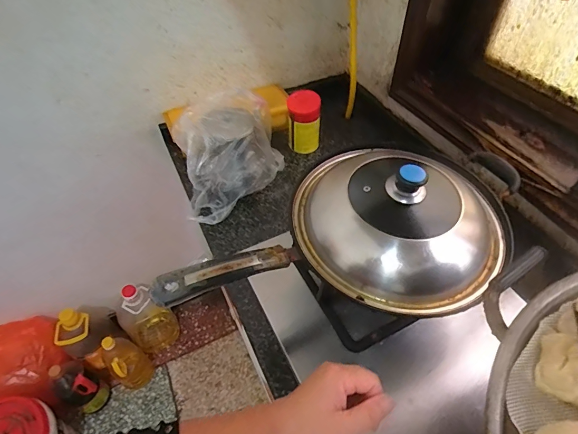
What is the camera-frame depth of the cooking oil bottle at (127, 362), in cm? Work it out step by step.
Edge pixels: (101, 340), (148, 383)
Real size parallel to the image plane ≈ 20.6 cm
Size in the image = √((148 - 101)² + (383 - 340)²) = 64 px
Focal length ≈ 360 px
Depth = focal length · real size / size in the image = 360 · 20.6 / 64 = 115.9 cm
